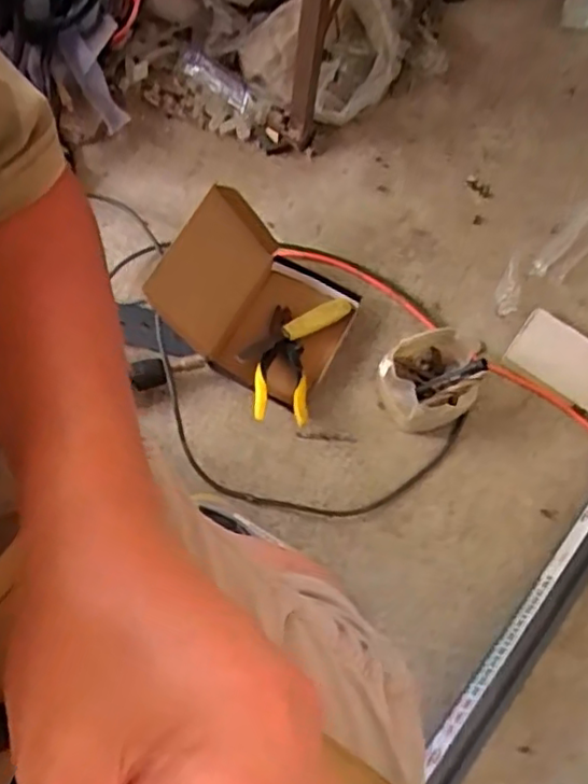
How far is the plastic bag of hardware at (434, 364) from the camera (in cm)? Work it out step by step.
Endpoints: (377, 375), (485, 375)
True size ≈ 15.1 cm
Apparent size = 485 - 377 = 108 px
Focal length ≈ 690 px
Depth = focal length * true size / apparent size = 690 * 15.1 / 108 = 96.5 cm
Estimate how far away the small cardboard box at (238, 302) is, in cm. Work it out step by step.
Endpoints: (176, 236), (328, 368)
True size ≈ 28.4 cm
Apparent size = sqrt((328 - 176)^2 + (368 - 236)^2) = 201 px
Depth = focal length * true size / apparent size = 690 * 28.4 / 201 = 97.5 cm
